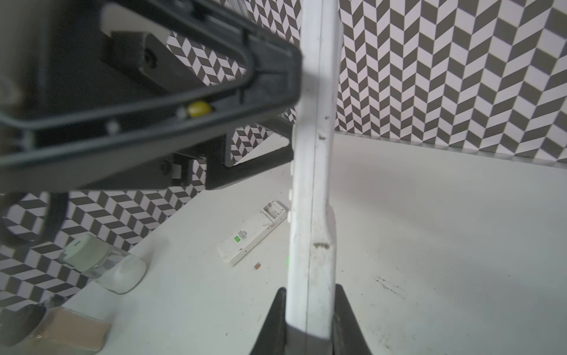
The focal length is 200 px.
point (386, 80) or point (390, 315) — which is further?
point (386, 80)

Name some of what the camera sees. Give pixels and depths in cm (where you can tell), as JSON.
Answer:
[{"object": "clear jar", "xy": [104, 265]}, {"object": "face-down remote", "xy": [253, 231], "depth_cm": 36.3}, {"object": "small brown crumb", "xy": [257, 265], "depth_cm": 32.8}, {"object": "brown-filled jar", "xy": [64, 330]}]

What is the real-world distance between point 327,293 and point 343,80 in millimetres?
480

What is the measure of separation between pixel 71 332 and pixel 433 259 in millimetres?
525

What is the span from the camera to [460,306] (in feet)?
0.711

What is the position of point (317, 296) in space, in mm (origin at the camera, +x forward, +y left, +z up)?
(69, -5, -36)

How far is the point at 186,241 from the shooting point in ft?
1.371

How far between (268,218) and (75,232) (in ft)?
1.506

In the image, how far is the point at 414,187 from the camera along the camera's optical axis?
34.7 cm

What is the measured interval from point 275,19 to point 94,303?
0.686 meters

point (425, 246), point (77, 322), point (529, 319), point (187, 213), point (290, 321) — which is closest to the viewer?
point (290, 321)

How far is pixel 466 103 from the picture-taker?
1.111 ft

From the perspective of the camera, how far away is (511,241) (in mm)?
246

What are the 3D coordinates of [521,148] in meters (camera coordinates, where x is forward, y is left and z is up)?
(0.328, -0.363, 0.063)

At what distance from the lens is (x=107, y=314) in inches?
13.66

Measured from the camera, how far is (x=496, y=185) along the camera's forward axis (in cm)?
30.3

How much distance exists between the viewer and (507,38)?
26.8cm

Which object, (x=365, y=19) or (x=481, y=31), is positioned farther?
(x=365, y=19)
